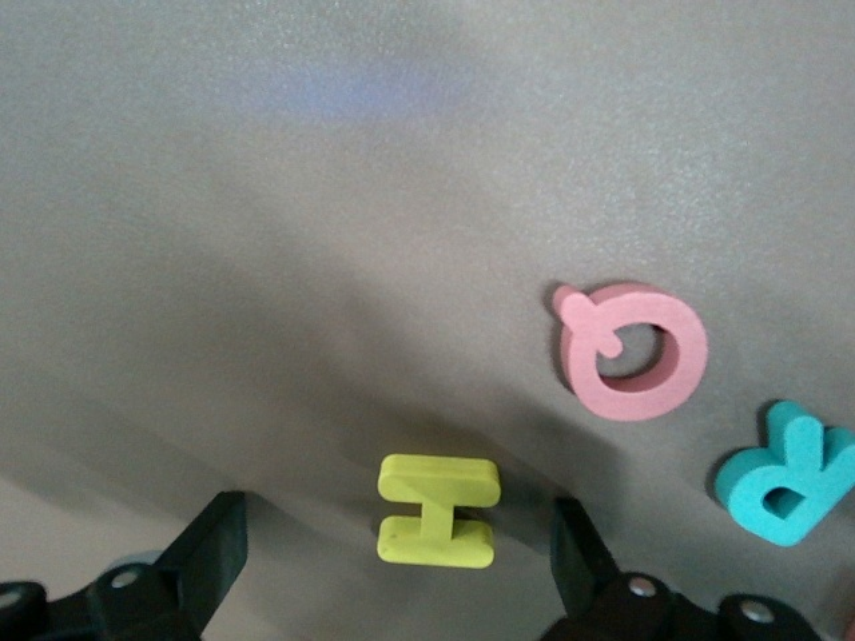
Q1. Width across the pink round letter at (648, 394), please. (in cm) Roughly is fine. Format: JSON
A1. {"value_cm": 3}

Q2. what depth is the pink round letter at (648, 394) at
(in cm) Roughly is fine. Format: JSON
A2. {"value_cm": 12}

